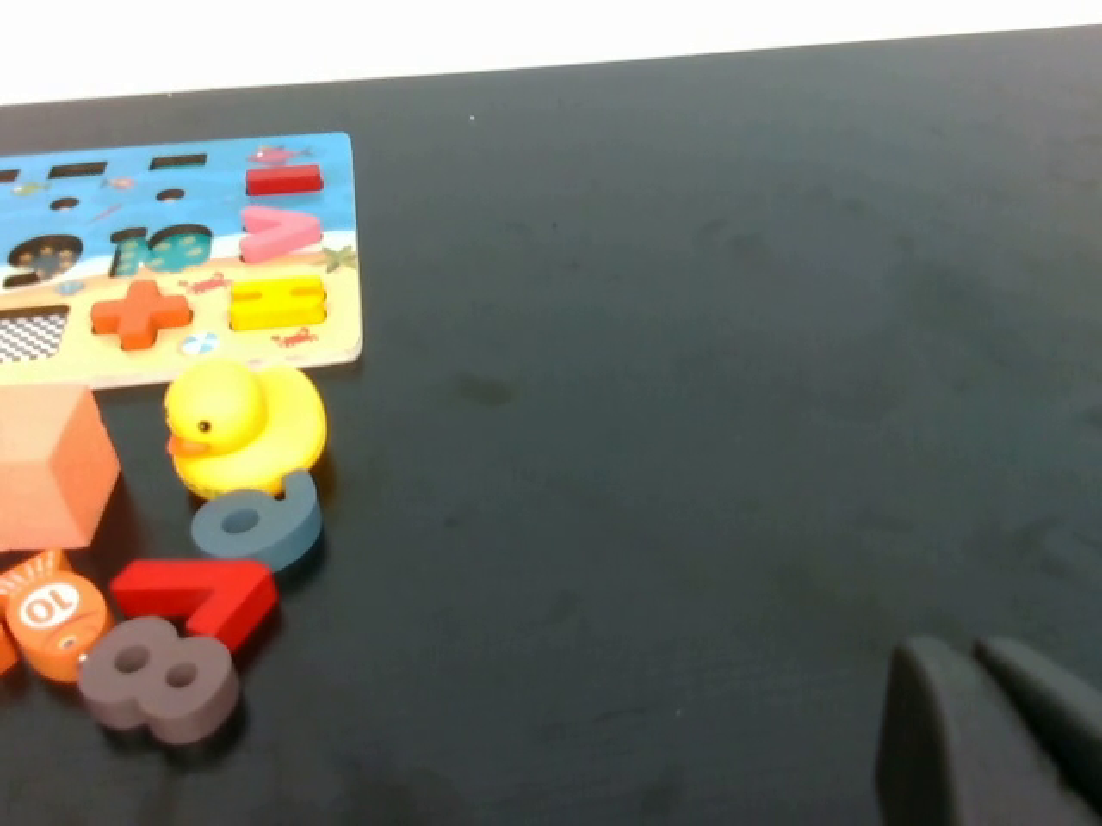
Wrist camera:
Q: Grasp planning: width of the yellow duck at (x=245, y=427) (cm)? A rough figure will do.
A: 4 cm
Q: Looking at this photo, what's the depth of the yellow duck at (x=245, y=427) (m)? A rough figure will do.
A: 0.30 m
